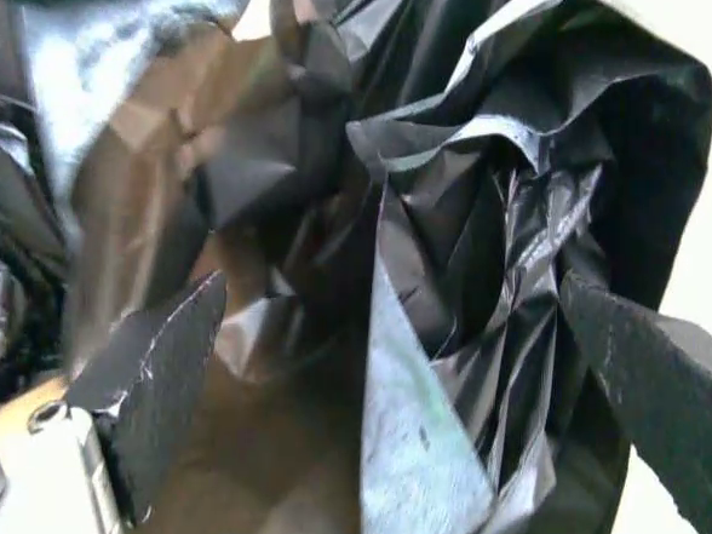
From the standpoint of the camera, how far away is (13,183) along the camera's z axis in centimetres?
61.0

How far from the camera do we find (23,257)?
0.63 meters

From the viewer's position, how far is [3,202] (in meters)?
0.60

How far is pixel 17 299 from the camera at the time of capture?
2.007ft
